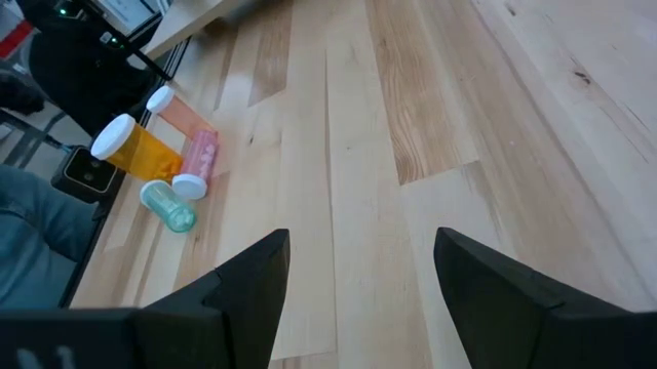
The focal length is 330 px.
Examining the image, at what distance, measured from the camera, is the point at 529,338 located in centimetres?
6.0

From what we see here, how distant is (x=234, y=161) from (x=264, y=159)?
0.036 metres

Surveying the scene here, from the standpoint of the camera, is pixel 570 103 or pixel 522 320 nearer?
pixel 522 320

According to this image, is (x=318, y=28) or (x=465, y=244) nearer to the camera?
(x=465, y=244)

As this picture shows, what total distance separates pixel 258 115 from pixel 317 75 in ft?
0.218

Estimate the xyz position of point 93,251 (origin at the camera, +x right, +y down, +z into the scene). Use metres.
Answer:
(-0.240, 0.066, 0.330)

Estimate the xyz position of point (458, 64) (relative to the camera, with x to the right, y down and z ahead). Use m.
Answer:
(0.084, -0.081, 0.216)

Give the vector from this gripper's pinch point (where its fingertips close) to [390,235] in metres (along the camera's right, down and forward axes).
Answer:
(0.021, 0.007, 0.066)

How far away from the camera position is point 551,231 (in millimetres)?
138

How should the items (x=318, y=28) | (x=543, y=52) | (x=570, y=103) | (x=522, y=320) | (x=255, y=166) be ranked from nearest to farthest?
(x=522, y=320), (x=570, y=103), (x=543, y=52), (x=255, y=166), (x=318, y=28)

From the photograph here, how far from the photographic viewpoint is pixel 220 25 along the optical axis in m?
0.515

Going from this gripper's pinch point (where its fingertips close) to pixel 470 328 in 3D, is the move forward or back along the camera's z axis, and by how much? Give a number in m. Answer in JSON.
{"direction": "back", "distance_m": 0.028}

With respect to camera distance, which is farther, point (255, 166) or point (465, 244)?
point (255, 166)

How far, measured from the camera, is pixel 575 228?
13.5cm

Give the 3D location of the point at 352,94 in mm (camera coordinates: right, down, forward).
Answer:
(16, -71, 254)

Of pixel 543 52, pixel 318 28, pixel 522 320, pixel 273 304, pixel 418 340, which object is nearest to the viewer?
pixel 522 320

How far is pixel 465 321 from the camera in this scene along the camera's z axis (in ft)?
0.276

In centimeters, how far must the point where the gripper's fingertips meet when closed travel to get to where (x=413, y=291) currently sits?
6.1

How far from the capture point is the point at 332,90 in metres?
0.270

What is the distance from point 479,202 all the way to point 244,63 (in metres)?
0.324

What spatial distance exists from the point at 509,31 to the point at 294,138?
0.164 meters

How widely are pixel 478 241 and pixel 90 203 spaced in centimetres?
38.6

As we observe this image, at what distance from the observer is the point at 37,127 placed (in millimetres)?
2797

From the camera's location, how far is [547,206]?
5.68 inches

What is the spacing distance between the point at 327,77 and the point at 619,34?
0.191 m

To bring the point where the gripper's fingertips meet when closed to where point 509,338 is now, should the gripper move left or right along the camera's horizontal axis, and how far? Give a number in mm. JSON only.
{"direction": "right", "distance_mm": 25}

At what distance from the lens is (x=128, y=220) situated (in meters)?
0.326
